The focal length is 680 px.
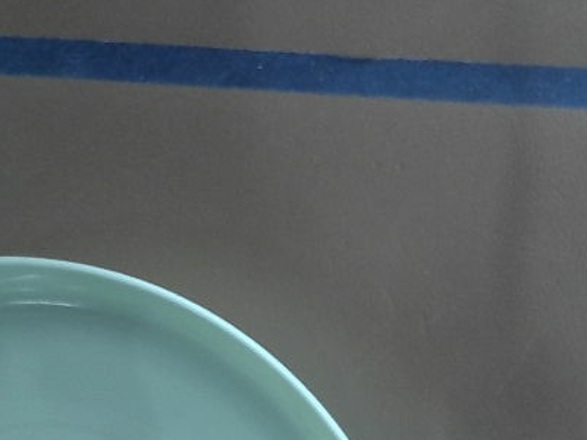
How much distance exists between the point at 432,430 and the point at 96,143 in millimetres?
109

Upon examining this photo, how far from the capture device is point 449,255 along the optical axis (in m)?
0.163

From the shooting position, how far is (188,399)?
162mm

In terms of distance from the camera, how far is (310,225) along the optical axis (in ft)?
0.549

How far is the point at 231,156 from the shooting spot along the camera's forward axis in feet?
0.559

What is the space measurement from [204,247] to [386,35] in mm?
68

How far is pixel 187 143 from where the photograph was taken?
172 mm

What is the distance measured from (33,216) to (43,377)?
40mm

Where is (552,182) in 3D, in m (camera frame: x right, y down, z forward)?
(0.062, -0.009, 0.161)

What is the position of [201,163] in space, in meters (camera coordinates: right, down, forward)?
(-0.023, -0.014, 0.171)

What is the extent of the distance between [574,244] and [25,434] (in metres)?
0.140

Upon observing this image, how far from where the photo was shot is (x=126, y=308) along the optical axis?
0.161 metres

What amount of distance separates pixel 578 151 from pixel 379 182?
48 mm

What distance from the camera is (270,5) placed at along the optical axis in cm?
17.1

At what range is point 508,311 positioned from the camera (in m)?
0.161

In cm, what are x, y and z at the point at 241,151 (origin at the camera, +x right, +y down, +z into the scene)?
(-1.3, -1.7, 17.0)

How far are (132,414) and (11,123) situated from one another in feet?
0.259

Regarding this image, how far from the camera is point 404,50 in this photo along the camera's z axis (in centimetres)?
16.7
